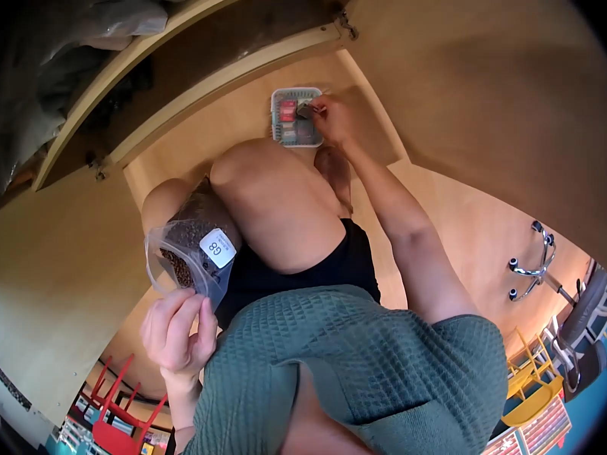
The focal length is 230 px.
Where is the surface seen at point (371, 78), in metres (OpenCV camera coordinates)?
(0.169, -0.364, 0.468)

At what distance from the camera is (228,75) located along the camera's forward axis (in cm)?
47.5

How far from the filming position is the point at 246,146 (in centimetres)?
28.0

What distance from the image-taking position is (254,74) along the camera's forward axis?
0.547 metres

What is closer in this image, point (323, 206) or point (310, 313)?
point (310, 313)

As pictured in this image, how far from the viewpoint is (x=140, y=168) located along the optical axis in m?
0.645

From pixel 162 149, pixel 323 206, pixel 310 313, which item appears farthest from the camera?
pixel 162 149

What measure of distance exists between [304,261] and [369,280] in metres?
0.186

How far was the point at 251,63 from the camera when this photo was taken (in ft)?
1.522

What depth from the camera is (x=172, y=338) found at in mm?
171

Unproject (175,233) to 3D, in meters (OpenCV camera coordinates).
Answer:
(-0.138, 0.006, 0.227)

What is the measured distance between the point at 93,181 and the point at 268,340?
61.6cm

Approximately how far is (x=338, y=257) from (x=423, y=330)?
0.665 ft

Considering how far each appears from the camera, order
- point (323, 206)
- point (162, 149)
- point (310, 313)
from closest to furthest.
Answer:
point (310, 313), point (323, 206), point (162, 149)

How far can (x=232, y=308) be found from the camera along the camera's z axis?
400 millimetres

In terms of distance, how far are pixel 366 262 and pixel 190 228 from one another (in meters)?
0.344

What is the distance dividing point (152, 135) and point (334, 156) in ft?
1.718

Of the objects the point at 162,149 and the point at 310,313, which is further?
the point at 162,149

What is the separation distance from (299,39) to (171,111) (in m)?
0.385

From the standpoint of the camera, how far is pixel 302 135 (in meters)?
0.593

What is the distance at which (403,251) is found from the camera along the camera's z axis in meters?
0.333

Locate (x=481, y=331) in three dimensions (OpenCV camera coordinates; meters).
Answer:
(0.168, 0.097, 0.155)
